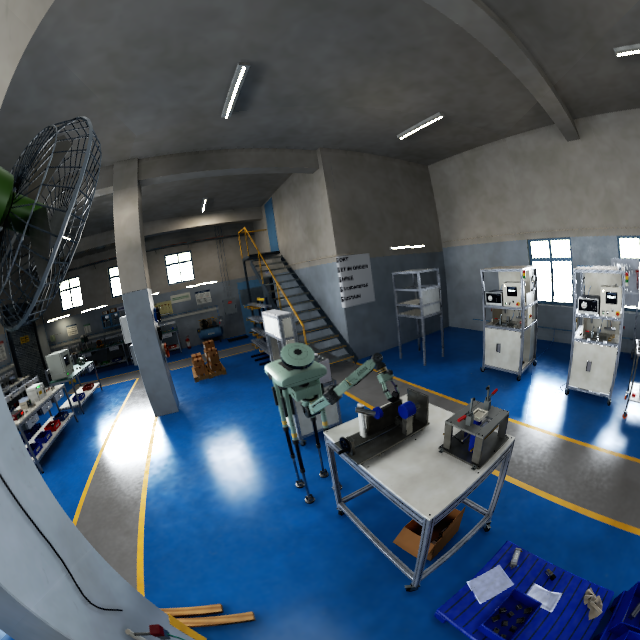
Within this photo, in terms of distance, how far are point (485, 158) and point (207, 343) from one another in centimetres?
828.1

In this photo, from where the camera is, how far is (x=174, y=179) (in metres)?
4.14

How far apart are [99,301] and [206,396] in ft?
23.57

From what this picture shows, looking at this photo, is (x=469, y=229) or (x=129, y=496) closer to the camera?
(x=129, y=496)

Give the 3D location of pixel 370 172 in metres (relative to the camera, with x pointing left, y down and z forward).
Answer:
(-1.172, -3.423, 5.619)

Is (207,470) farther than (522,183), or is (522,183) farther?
(522,183)

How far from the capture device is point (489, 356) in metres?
3.92

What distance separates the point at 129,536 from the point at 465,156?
911.0 centimetres

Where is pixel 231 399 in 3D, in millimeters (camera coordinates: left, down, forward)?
(1628, 1462, 4690)

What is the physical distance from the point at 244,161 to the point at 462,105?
13.682 ft

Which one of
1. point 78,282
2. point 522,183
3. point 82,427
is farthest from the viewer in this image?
point 78,282

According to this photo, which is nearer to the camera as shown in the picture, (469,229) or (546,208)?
(546,208)

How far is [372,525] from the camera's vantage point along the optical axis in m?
1.76

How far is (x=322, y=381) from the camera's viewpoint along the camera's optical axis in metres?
3.13

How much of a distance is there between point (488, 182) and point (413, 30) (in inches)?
178.46

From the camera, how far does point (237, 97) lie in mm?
2717

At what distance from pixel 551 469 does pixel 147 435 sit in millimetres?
5321

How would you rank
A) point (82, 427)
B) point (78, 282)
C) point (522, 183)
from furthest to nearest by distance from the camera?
point (78, 282)
point (522, 183)
point (82, 427)

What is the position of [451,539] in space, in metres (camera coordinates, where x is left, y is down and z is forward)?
(-0.994, 1.659, 1.416)

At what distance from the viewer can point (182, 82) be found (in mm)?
2115

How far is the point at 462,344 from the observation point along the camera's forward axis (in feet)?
18.49

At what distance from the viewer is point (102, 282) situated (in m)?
7.96

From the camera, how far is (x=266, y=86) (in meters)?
2.67
